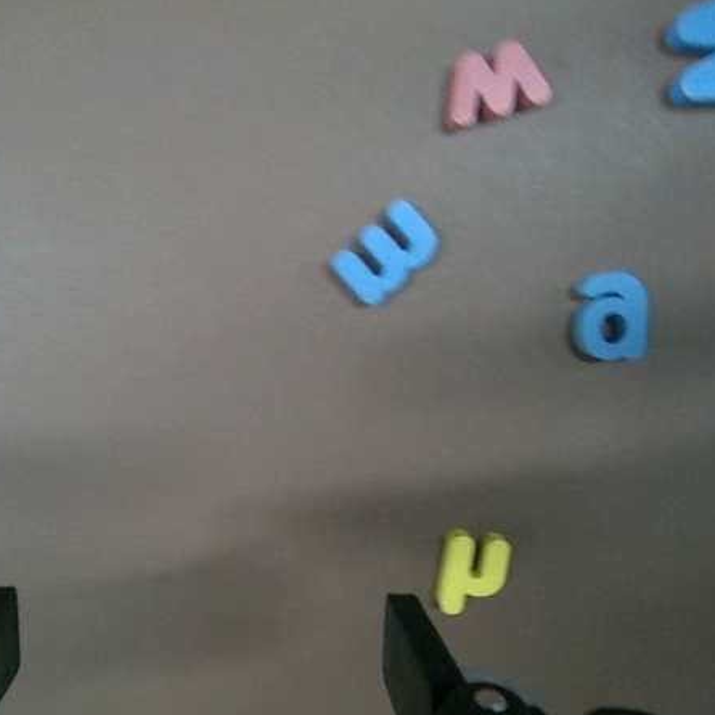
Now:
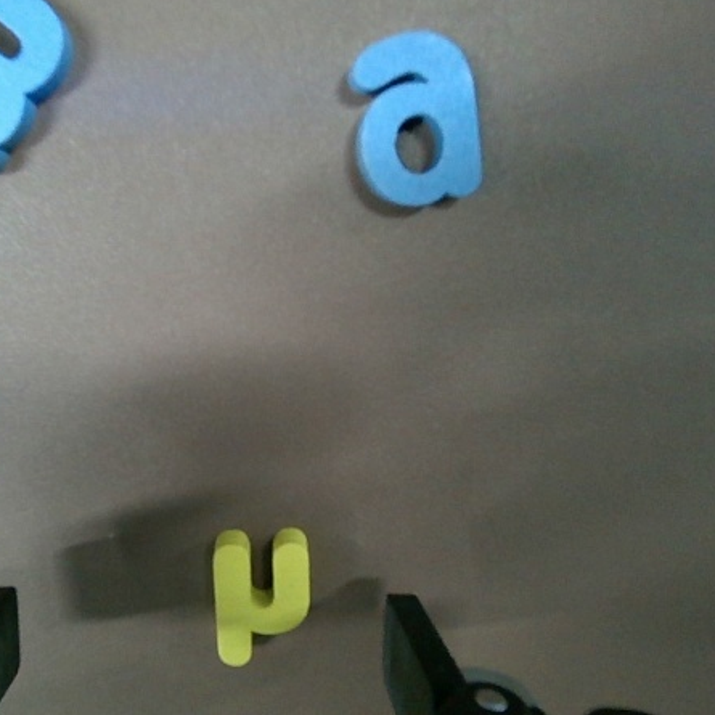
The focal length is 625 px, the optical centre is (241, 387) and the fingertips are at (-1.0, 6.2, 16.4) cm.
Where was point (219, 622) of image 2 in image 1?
[442, 586]
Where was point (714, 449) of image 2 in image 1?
out of view
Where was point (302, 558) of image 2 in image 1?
[505, 551]
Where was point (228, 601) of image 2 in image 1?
[451, 572]
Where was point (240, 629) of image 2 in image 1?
[456, 591]
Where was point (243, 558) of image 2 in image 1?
[469, 545]
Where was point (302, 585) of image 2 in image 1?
[502, 569]
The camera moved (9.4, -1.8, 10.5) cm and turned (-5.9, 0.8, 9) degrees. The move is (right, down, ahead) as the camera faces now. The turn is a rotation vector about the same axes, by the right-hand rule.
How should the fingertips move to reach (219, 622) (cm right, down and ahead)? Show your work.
Match in image 1: (442, 586)
Lens distortion: small
Corrected for the turn = (442, 586) rotated by (5.9, -0.8, -9) degrees = (451, 485)
Parallax in x = 451 - 219 = 232 px
Pixels from centre = 451 - 241 = 210 px
Depth = (focal length · move right - pixels from centre · move ahead) / parallax = (625 · 9.4 - 210 · 10.5) / 232 = (5875 - 2205) / 232 = 3670 / 232 = 15.8 cm
Right of the camera = (x - centre x) · depth / focal length = (219 - 241) · 15.8 / 625 = -0.6 cm
Down from the camera = (y - centre y) · depth / focal length = (622 - 387) · 15.8 / 625 = 5.9 cm
From the fingertips = (right, down, depth) - fingertips = (-0.6, 5.9, 15.8) - (-1.0, 6.2, 16.4) = (0.4, -0.3, -0.6) cm
Would the fingertips close on that exact spot? yes
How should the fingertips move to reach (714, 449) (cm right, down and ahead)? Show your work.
Match in image 1: out of view, so can't triangulate
Depth ≈ 14.5 cm
Right of the camera = (x - centre x) · depth / focal length = (714 - 241) · 14.5 / 625 = 11.0 cm
Down from the camera = (y - centre y) · depth / focal length = (449 - 387) · 14.5 / 625 = 1.4 cm
From the fingertips = (right, down, depth) - fingertips = (11.0, 1.4, 14.5) - (-1.0, 6.2, 16.4) = (12.0, -4.8, -1.9) cm
Would the fingertips close on that exact spot? no
